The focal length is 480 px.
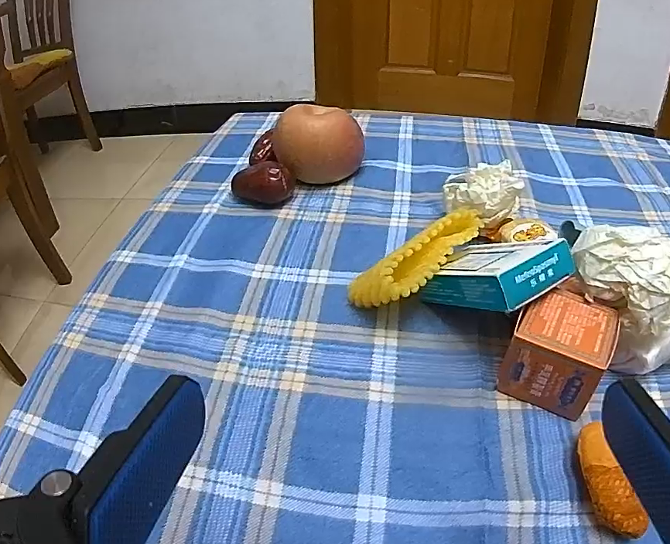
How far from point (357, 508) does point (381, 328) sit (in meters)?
0.111

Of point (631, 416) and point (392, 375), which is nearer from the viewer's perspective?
point (631, 416)

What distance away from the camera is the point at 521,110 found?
1764 mm

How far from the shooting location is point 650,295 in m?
0.194

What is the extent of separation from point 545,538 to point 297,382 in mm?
147

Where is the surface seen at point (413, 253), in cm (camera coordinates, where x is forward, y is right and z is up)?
(25.4, 4.2, 1.0)

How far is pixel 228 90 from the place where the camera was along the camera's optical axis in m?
1.688

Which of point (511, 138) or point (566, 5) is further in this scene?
point (566, 5)

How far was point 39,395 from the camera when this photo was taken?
0.243 m

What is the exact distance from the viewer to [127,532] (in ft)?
0.237

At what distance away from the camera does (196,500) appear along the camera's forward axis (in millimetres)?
198

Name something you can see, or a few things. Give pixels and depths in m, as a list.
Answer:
- blue plaid tablecloth (336, 429): 0.225 m
- orange box (560, 351): 0.195 m
- apple (320, 143): 0.364 m
- teal box (502, 274): 0.205 m

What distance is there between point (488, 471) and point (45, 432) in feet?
0.778

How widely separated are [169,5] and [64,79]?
1.613 feet

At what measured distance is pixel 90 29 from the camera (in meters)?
1.546

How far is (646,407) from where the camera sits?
0.267ft

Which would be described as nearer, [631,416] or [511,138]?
[631,416]

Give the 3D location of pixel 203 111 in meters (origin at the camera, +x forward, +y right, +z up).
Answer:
(1.759, -0.536, 0.619)
